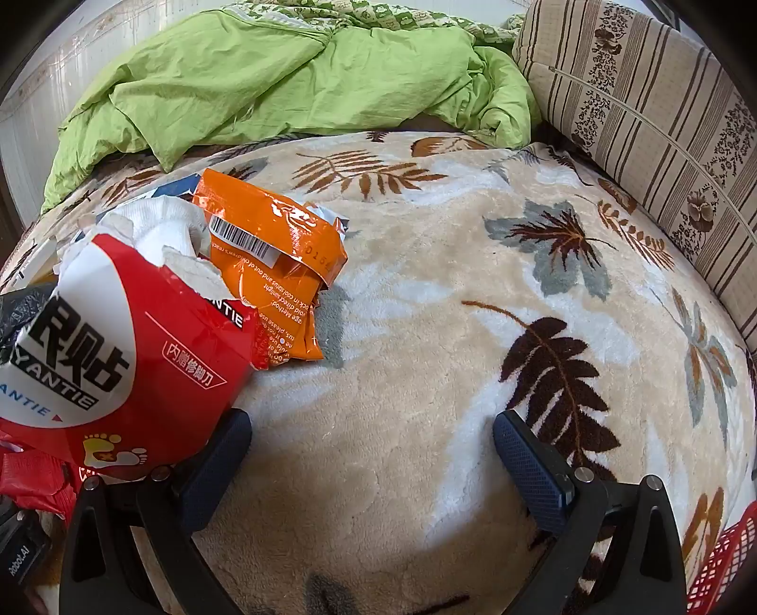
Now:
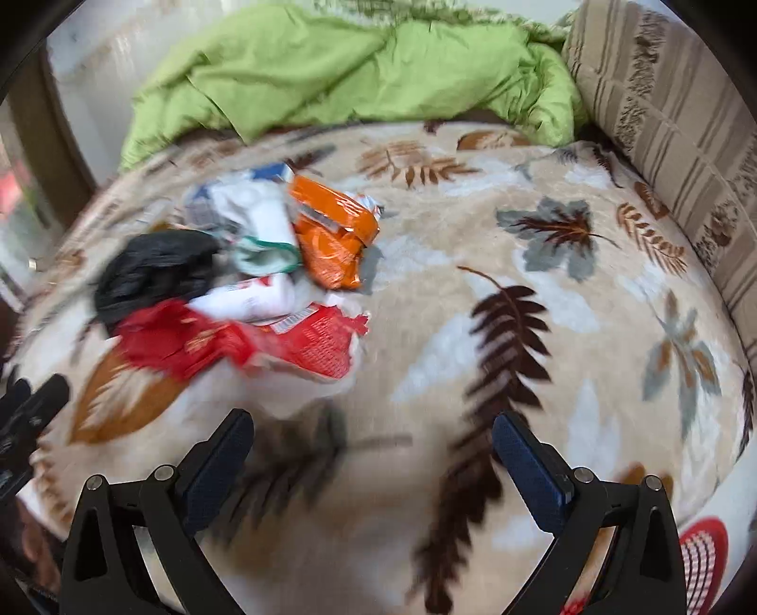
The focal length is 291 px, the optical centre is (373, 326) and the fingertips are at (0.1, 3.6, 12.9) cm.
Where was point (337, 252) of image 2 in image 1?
[278, 301]
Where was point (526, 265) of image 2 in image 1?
[542, 287]
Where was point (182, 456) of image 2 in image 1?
out of view
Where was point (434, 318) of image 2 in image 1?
[452, 392]
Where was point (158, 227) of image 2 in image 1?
[42, 278]
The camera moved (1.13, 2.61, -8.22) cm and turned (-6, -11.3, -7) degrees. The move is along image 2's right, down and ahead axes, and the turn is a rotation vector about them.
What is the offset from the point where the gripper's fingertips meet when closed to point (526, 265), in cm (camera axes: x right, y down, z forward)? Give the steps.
Match in image 1: (542, 287)
Lens distortion: large, but it mostly cancels out here
Without the rotation = (542, 287) rotated by (6, 11.3, 7) degrees = (641, 275)
Parallax in x = 641 - 526 = 115 px
Pixels from centre = 641 - 373 = 268 px
Depth = (focal length * move right - pixels from centre * move ahead) / parallax = (291 * 1.13 - 268 * (-8.22)) / 115 = (328.83 - (-2202.96)) / 115 = 2531.79 / 115 = 22.0 cm
Right of the camera ~ 13.1 cm
Down from the camera ~ -5.2 cm
From the fingertips = (right, down, depth) - fingertips = (13.1, -5.2, 22.0) - (0.1, 3.6, 12.9) = (13.0, -8.8, 9.1) cm
Between the fingers? no
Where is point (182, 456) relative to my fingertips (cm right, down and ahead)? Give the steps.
Match in image 1: out of view, so can't triangulate
Depth ~ 14.1 cm
Right of the camera ~ -12.1 cm
Down from the camera ~ 8.2 cm
From the fingertips = (right, down, depth) - fingertips = (-12.1, 8.2, 14.1) - (0.1, 3.6, 12.9) = (-12.2, 4.6, 1.2) cm
Between the fingers? no
